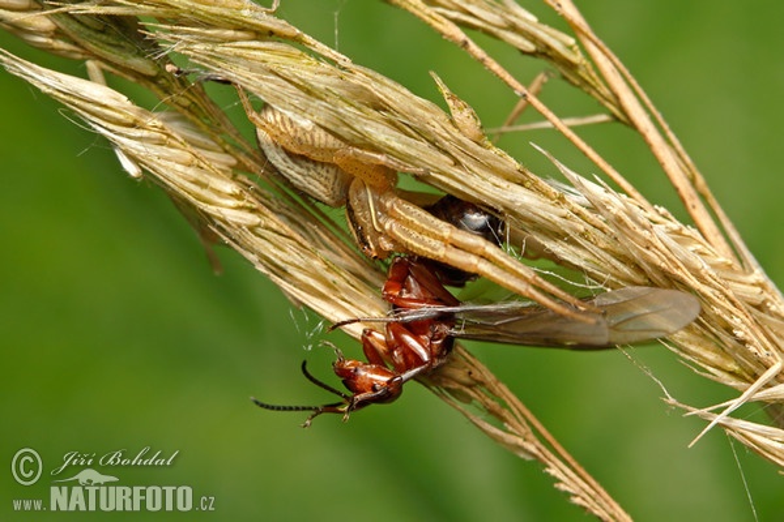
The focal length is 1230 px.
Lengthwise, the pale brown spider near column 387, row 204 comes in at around 1.4 cm.
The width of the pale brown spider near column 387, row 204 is 0.6 cm.
